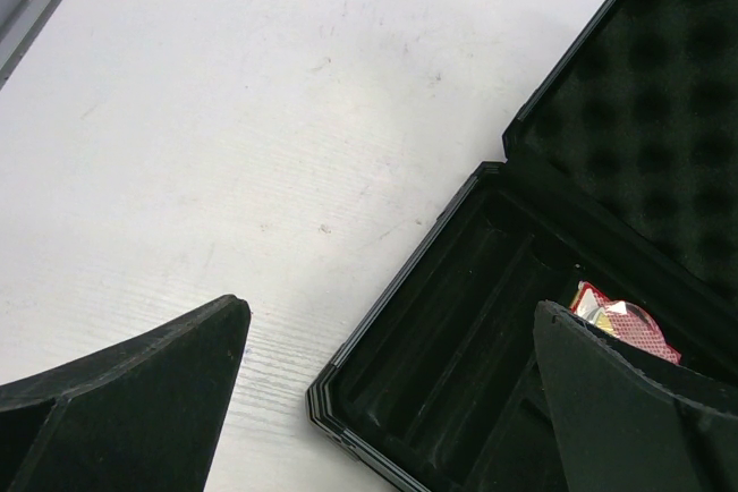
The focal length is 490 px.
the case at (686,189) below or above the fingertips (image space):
above
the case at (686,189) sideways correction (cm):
right by 19.9
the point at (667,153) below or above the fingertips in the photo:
above
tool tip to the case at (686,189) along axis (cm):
17.0
